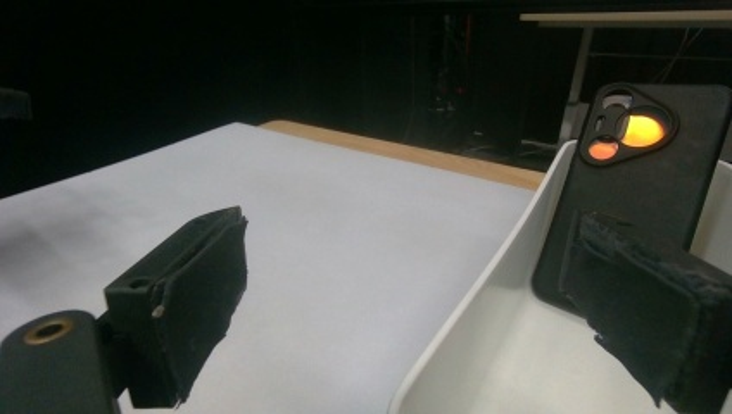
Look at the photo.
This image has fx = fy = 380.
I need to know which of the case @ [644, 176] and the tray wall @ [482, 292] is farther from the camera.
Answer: The case is the farther one.
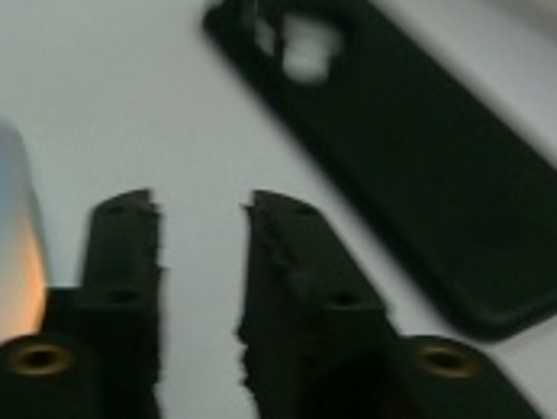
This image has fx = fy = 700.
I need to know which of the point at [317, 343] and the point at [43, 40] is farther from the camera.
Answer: The point at [43, 40] is the farther one.
